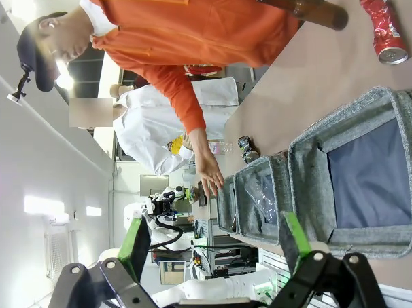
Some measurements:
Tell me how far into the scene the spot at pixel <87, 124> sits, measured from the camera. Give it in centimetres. 138.8 cm
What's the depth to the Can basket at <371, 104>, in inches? 11.2 in
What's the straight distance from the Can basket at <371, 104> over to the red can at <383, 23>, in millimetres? 137 mm
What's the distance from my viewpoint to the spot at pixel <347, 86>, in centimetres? 41.1 cm
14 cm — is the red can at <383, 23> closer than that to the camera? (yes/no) no
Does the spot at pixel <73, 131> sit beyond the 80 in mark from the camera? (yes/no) yes
